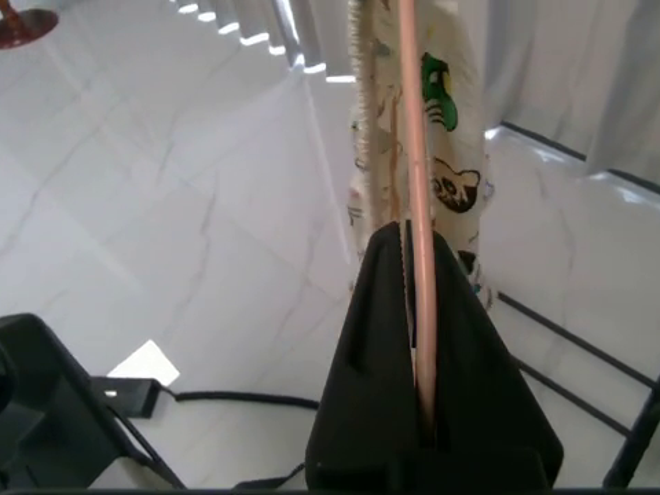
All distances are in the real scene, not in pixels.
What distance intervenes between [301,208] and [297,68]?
807mm

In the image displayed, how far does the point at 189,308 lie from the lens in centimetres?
136.6

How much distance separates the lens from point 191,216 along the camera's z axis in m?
1.583

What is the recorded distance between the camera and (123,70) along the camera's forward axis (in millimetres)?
2196

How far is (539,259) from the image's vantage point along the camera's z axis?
4.117 feet

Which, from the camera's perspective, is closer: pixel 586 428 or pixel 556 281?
pixel 586 428

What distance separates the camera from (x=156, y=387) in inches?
48.58

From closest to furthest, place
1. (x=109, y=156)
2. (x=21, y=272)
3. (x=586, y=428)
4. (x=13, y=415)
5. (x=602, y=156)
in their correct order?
(x=13, y=415) < (x=586, y=428) < (x=602, y=156) < (x=21, y=272) < (x=109, y=156)

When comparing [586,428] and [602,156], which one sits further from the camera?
[602,156]

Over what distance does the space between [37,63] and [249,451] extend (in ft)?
7.549

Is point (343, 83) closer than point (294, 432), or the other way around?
point (294, 432)

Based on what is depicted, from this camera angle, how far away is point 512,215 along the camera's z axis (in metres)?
1.358

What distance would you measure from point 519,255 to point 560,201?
25.2cm

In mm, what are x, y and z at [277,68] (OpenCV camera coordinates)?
(-233, -802, 2008)

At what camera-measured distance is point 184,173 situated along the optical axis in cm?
170.9

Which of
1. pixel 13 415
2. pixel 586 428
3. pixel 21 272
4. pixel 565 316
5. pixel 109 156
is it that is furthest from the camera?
pixel 109 156

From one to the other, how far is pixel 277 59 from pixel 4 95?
1.330 m

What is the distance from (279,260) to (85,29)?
199.8 cm

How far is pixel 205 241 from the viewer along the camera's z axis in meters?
1.506

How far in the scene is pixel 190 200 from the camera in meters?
1.629

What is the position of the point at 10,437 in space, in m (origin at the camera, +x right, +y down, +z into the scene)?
(-0.273, 0.163, 0.400)

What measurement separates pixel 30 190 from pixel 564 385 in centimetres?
195.8

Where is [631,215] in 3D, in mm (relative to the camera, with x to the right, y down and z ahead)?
(920, -99, 1277)
